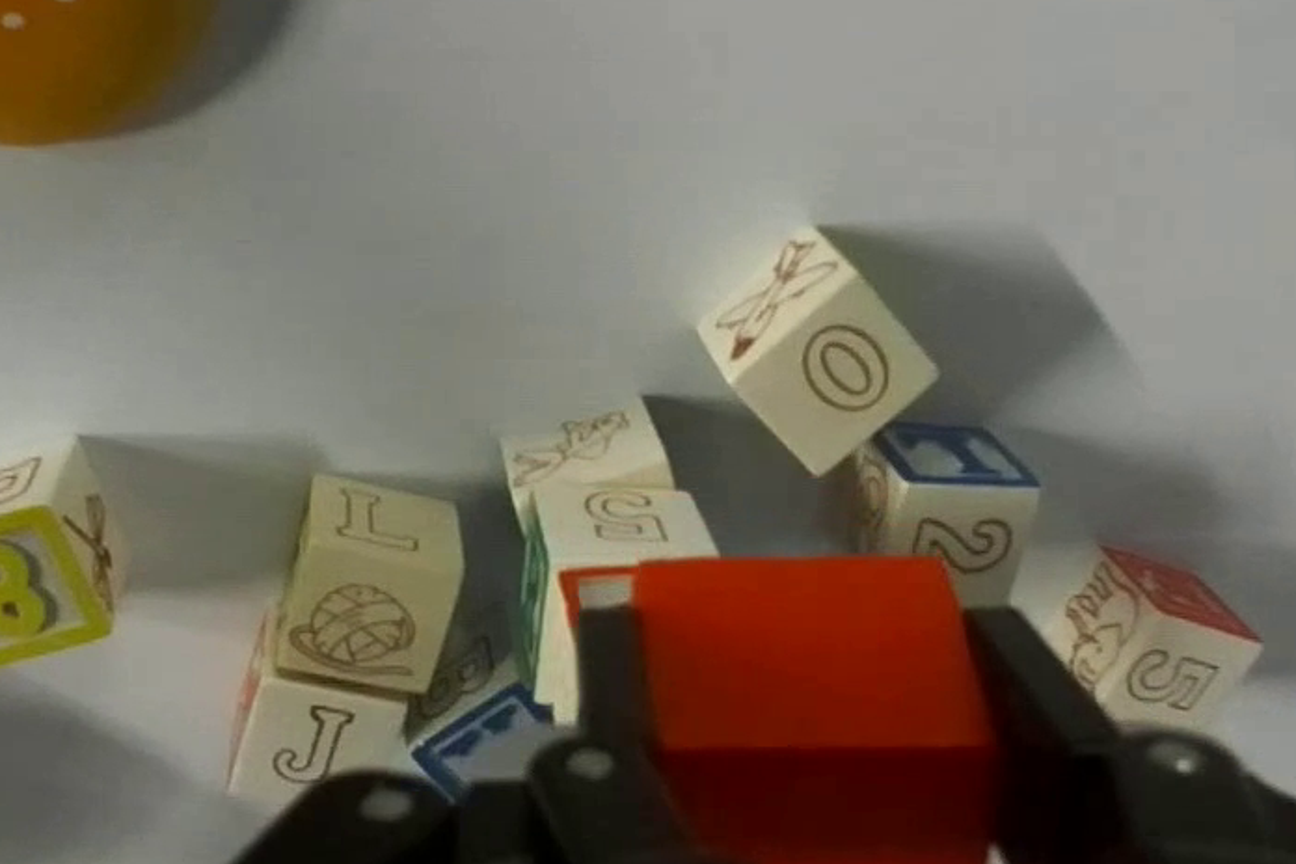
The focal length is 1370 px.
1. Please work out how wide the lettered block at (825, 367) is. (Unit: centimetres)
3.8 centimetres
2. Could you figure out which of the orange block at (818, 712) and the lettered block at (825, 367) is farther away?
the lettered block
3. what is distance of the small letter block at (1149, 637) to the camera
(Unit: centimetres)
29.8 centimetres
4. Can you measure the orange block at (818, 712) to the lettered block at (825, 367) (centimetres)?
12.1 centimetres
